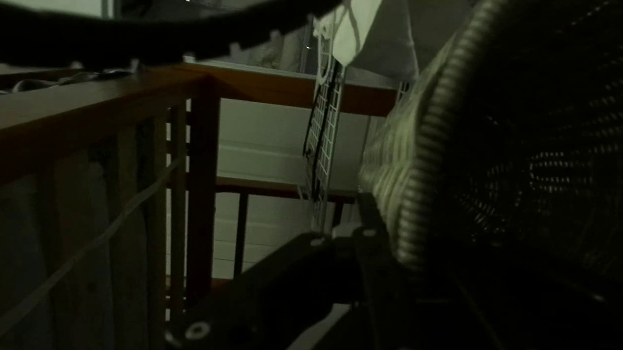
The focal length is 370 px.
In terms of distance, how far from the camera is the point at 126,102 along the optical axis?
19.17 inches

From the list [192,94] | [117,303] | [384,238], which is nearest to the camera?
[384,238]

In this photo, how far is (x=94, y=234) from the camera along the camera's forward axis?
52.4cm

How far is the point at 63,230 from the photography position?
44.7cm

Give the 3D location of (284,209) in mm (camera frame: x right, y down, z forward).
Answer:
(-140, 180, 1897)

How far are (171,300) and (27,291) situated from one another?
0.69 meters

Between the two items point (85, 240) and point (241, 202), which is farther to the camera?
point (241, 202)

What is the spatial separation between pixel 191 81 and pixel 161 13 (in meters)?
1.72

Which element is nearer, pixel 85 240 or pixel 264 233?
pixel 85 240

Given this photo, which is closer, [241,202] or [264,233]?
[241,202]

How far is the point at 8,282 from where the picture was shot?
1.190ft

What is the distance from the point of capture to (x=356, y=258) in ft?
0.37

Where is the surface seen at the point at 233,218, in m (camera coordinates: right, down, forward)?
(-0.399, 0.222, 1.875)

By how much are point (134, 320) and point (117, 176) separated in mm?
321

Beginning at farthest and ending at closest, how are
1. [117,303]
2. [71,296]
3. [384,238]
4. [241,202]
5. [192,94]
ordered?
[241,202]
[192,94]
[117,303]
[71,296]
[384,238]

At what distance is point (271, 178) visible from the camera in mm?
1807

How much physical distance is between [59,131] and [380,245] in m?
0.36

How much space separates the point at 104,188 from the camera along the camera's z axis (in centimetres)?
54.5

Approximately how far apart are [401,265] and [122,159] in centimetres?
57.3

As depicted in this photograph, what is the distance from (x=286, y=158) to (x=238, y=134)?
0.846 ft

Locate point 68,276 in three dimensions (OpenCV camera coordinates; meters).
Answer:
(-0.313, 0.131, 0.471)

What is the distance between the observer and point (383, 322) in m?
0.08

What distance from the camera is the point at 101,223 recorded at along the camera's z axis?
0.54 m
